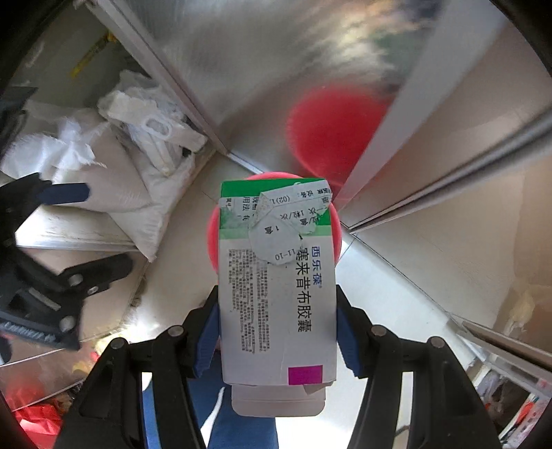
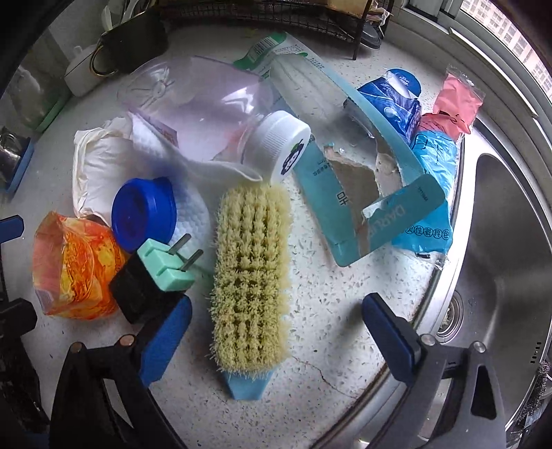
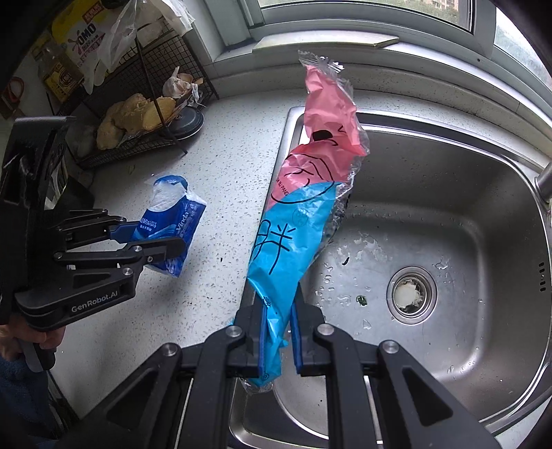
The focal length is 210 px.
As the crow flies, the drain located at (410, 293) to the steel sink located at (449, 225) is 0.182 metres.
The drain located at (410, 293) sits 0.325 metres from the camera.
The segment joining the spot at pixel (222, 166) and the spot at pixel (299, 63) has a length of 0.236 metres.
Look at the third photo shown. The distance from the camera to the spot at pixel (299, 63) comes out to 0.270 metres.
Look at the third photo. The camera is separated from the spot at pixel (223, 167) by 0.256 metres.
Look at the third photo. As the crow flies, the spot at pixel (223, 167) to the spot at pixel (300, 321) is 0.228 metres.
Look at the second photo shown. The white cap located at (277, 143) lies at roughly 0.091 metres from the camera.
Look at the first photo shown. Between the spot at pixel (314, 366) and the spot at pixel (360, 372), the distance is 0.031 metres.
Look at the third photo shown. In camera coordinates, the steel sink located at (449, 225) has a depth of 0.342 metres.
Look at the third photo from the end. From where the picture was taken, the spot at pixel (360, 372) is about 0.060 metres away.
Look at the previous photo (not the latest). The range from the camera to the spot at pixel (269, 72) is 0.140 metres.
